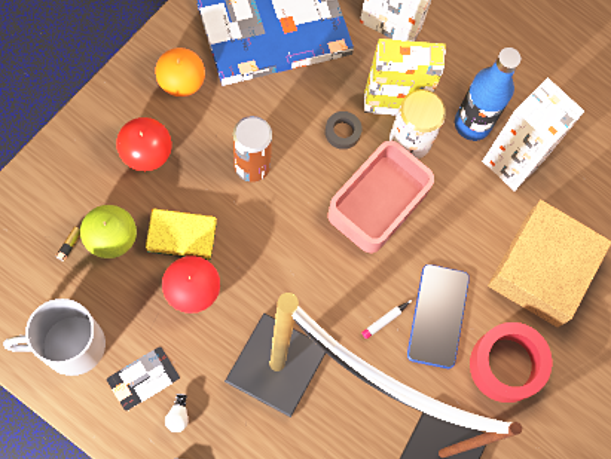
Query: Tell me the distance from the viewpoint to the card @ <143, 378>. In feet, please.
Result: 4.6 ft
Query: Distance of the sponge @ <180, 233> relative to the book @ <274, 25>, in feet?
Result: 1.2 ft
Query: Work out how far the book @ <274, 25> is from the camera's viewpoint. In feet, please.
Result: 5.1 ft
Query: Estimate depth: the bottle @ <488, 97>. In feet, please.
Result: 4.6 ft
